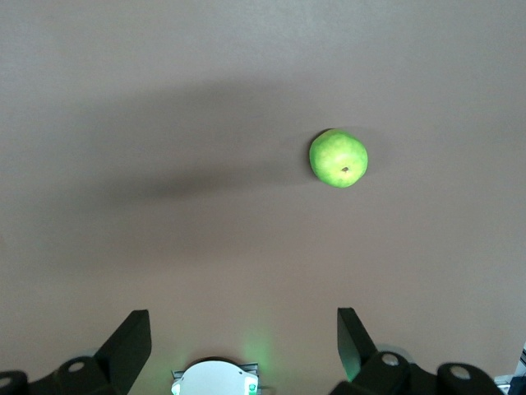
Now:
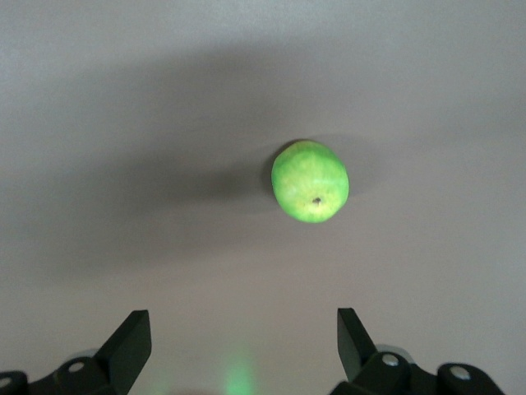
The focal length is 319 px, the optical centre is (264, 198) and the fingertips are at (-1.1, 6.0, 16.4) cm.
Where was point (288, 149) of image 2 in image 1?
[323, 133]
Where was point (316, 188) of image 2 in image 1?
[346, 160]
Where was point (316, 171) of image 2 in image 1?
[347, 147]
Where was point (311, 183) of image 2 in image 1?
[343, 155]
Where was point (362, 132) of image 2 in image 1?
[376, 125]
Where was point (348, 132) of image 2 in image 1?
[367, 125]
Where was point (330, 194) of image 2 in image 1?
[355, 165]
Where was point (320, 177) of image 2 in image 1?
[349, 151]
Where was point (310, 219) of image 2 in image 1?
[339, 183]
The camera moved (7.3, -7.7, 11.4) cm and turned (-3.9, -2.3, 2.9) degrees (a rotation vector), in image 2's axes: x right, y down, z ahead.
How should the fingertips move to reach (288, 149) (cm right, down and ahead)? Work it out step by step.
In image 1: (323, 133)
Lens distortion: small
With the camera's turn undone = (323, 133) rotated by (3.9, 2.3, -2.9) degrees = (333, 106)
Parallax in x = 333 - 288 = 45 px
Pixels from centre = 333 - 264 = 69 px
Depth = (focal length × move right - pixels from centre × move ahead) / parallax = (319 × 7.3 - 69 × 11.4) / 45 = (2328.7 - 786.6) / 45 = 1542.1 / 45 = 34.3 cm
Right of the camera = (x - centre x) × depth / focal length = (288 - 264) × 34.3 / 319 = 2.6 cm
Down from the camera = (y - centre y) × depth / focal length = (149 - 198) × 34.3 / 319 = -5.3 cm
From the fingertips = (right, down, depth) - fingertips = (2.6, -5.3, 34.3) - (-1.1, 6.0, 16.4) = (3.7, -11.3, 17.9) cm
Between the fingers? no
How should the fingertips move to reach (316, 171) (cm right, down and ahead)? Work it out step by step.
In image 1: (347, 147)
Lens distortion: small
With the camera's turn undone = (347, 147) rotated by (3.9, 2.3, -2.9) degrees = (359, 119)
Parallax in y = 119 - 171 = -52 px
Pixels from centre = 119 - 198 = -79 px
Depth = (focal length × move down - pixels from centre × move ahead) / parallax = (319 × (-7.7) - (-79) × 11.4) / (-52) = (-2456.3 - (-900.6)) / (-52) = -1555.7 / (-52) = 29.9 cm
Right of the camera = (x - centre x) × depth / focal length = (316 - 264) × 29.9 / 319 = 4.9 cm
Down from the camera = (y - centre y) × depth / focal length = (171 - 198) × 29.9 / 319 = -2.5 cm
From the fingertips = (right, down, depth) - fingertips = (4.9, -2.5, 29.9) - (-1.1, 6.0, 16.4) = (6.0, -8.5, 13.5) cm
Between the fingers? no
